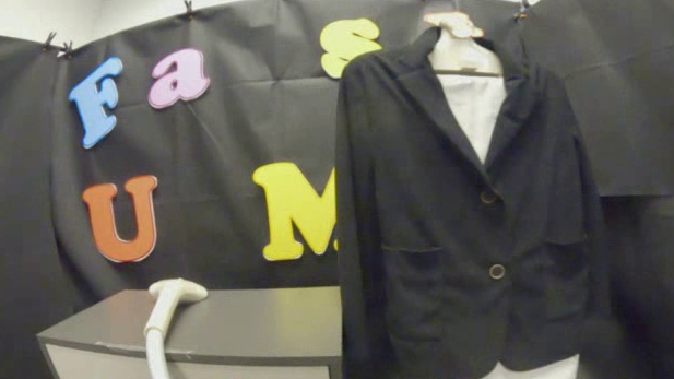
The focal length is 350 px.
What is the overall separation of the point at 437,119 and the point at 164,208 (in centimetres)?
85.1

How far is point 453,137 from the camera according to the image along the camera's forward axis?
1.548ft

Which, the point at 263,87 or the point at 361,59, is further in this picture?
the point at 263,87

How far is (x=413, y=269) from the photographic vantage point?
46.6 centimetres

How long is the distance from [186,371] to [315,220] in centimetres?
63.2

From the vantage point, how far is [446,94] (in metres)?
0.516

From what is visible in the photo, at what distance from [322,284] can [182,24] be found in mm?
1113

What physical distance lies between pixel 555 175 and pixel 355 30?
80.7 cm

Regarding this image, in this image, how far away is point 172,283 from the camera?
585 millimetres

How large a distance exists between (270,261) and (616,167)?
96.0cm

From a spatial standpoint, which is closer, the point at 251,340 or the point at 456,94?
the point at 251,340

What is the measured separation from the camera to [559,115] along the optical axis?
494 millimetres

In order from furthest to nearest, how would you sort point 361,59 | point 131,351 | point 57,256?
1. point 57,256
2. point 361,59
3. point 131,351

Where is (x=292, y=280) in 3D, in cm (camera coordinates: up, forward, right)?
(-29.5, 97.6, -13.1)

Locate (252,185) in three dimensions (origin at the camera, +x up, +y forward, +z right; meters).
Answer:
(0.019, 0.976, -0.236)

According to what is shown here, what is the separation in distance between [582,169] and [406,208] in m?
0.324

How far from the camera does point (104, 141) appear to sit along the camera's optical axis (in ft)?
3.284

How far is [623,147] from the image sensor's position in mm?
597

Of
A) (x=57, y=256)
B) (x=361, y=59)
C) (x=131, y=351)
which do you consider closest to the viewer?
(x=131, y=351)

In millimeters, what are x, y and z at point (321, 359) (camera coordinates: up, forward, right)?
(-229, 370, -20)

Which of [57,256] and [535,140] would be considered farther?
[57,256]

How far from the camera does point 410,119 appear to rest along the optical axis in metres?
0.497

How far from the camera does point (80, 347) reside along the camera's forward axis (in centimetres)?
38.2
